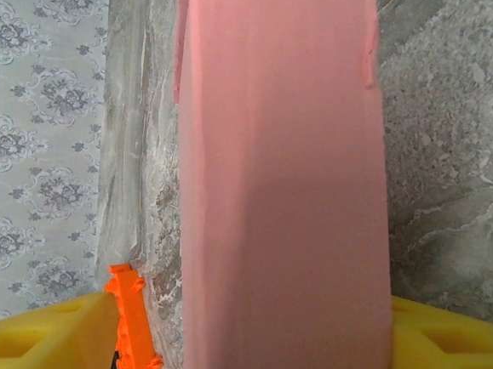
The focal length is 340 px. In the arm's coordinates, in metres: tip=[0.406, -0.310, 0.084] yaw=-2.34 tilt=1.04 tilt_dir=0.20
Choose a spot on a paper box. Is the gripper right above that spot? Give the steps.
Paper box: at (283, 194)
Where the gripper would land: (360, 282)
Gap right in the image ≈ 0.032 m (measured parallel to the ground, though from here the point appears left of the landing spot)
Gap up in the image ≈ 0.032 m
Image right, in the arm's axes = (cos(yaw), sin(yaw)) = (cos(-2.34), sin(-2.34)) = (-0.696, -0.718)
Image up, in the arm's axes = (-sin(yaw), cos(yaw)) = (0.718, -0.696)
Move = gap right × image right + gap up × image up = 0.032 × (-0.696, -0.718) + 0.032 × (0.718, -0.696) = (0.001, -0.045) m
New position = tip + move = (0.406, -0.310) + (0.001, -0.045) = (0.407, -0.355) m
Distance to move = √(0.001² + (-0.045)²) = 0.045 m
Lined up (within 0.02 m)? 0.045 ≥ 0.02, so no
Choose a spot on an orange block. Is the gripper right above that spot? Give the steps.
Orange block: at (134, 330)
Where the gripper would land: (360, 282)
Gap right in the image ≈ -0.198 m
Gap up in the image ≈ -0.072 m
Image right, in the arm's axes = (cos(yaw), sin(yaw)) = (cos(-2.34), sin(-2.34)) = (-0.696, -0.718)
Image up, in the arm's axes = (-sin(yaw), cos(yaw)) = (0.718, -0.696)
Move = gap right × image right + gap up × image up = -0.198 × (-0.696, -0.718) + (-0.072) × (0.718, -0.696) = (0.086, 0.192) m
New position = tip + move = (0.406, -0.310) + (0.086, 0.192) = (0.492, -0.118) m
Distance to move = √(0.086² + 0.192²) = 0.210 m
Lined up (within 0.02 m)? 0.210 ≥ 0.02, so no
